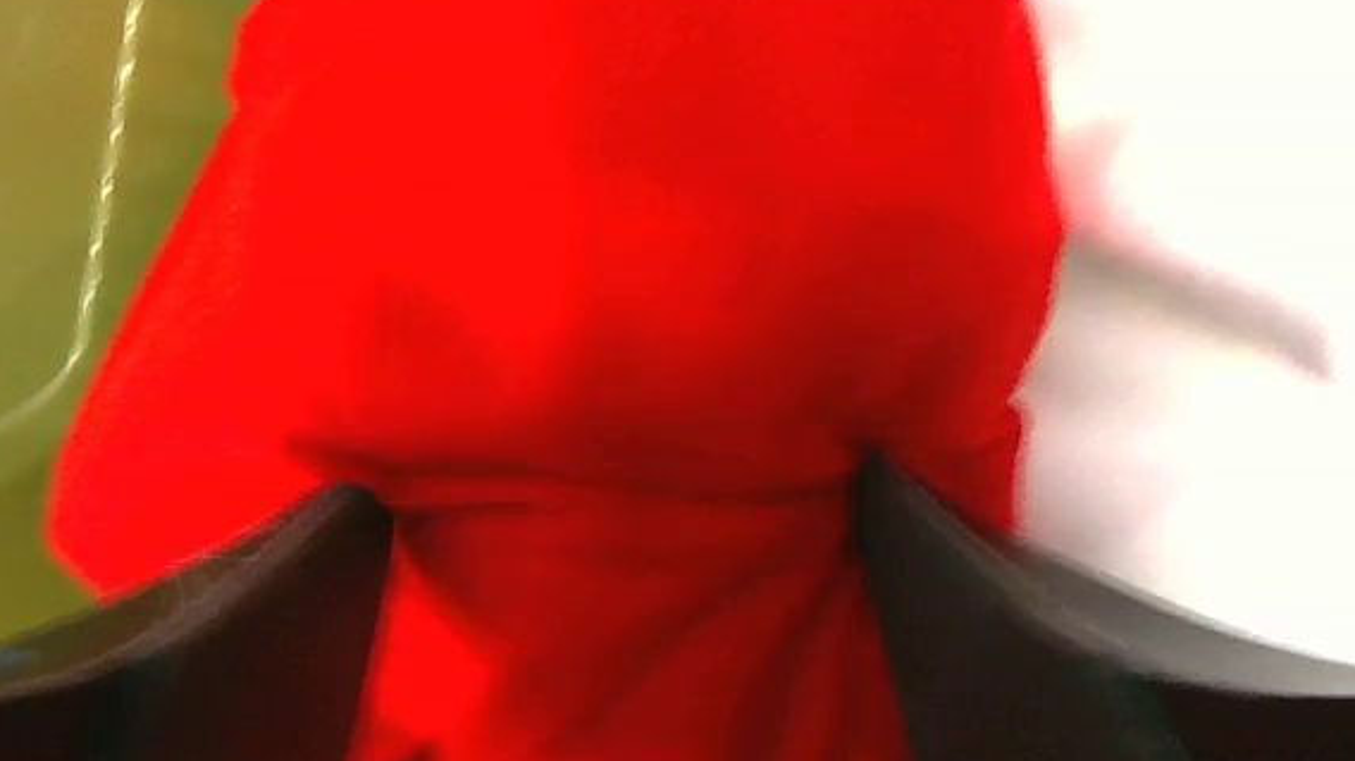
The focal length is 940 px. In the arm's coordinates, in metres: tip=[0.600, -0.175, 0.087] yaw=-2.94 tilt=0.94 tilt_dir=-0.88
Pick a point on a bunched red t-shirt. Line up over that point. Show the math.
Bunched red t-shirt: pixel (642, 137)
Spot straight below the gripper: (625, 480)
Error right in the image: about 0.016 m
Error up in the image: about 0.051 m
Image right, in the arm's axes = (cos(yaw), sin(yaw)) = (cos(-2.94), sin(-2.94)) = (-0.980, -0.200)
Image up, in the arm's axes = (-sin(yaw), cos(yaw)) = (0.200, -0.980)
Move = error right * image right + error up * image up = 0.016 * (-0.980, -0.200) + 0.051 * (0.200, -0.980) = (-0.005, -0.053) m
New position = tip + move = (0.600, -0.175) + (-0.005, -0.053) = (0.595, -0.228) m
Distance to move = sqrt((-0.005)^2 + (-0.053)^2) = 0.053 m
Lined up before moving (within 0.02 m)? 0.053 >= 0.02, so no
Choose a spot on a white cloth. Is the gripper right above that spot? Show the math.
White cloth: pixel (1215, 254)
Spot straight below the gripper: (625, 480)
Error right in the image: about 0.080 m
Error up in the image: about 0.035 m
Image right, in the arm's axes = (cos(yaw), sin(yaw)) = (cos(-2.94), sin(-2.94)) = (-0.980, -0.200)
Image up, in the arm's axes = (-sin(yaw), cos(yaw)) = (0.200, -0.980)
Move = error right * image right + error up * image up = 0.080 * (-0.980, -0.200) + 0.035 * (0.200, -0.980) = (-0.071, -0.050) m
New position = tip + move = (0.600, -0.175) + (-0.071, -0.050) = (0.529, -0.225) m
Distance to move = sqrt((-0.071)^2 + (-0.050)^2) = 0.087 m
Lined up (within 0.02 m)? 0.087 >= 0.02, so no
